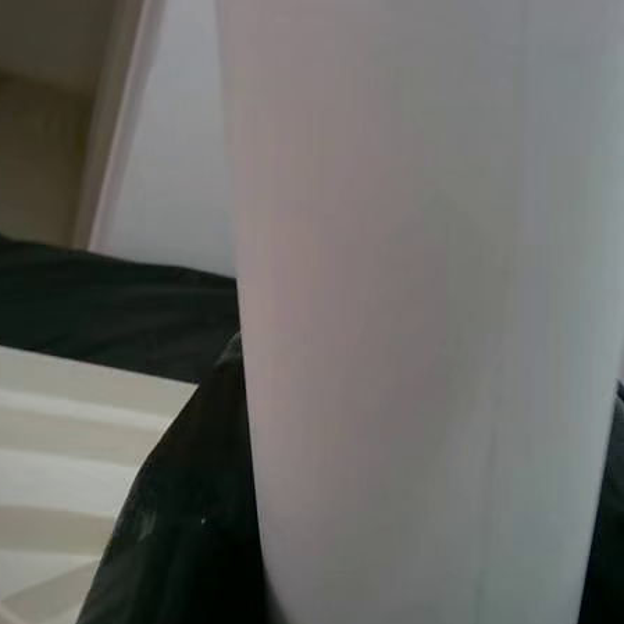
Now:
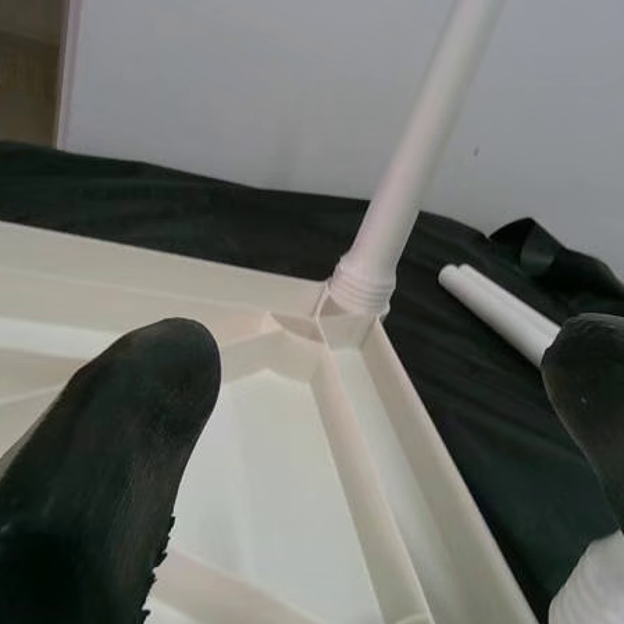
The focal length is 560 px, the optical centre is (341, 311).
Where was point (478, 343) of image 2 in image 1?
hidden
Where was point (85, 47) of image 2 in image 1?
[135, 156]
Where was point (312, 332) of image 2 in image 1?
hidden
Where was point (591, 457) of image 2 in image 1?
on the gripper
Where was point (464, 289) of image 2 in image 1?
hidden
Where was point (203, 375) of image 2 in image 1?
on the gripper
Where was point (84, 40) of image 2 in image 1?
[134, 150]
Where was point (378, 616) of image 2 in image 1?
out of view
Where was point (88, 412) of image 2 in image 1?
on the gripper
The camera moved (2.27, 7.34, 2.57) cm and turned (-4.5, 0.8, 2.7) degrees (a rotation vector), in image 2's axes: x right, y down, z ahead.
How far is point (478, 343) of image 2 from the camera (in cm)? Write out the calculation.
In image 1: hidden, so can't triangulate
Depth by eye: about 55.0 cm
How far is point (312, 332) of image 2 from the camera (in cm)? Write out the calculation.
In image 1: hidden, so can't triangulate
Depth by eye: about 42.7 cm
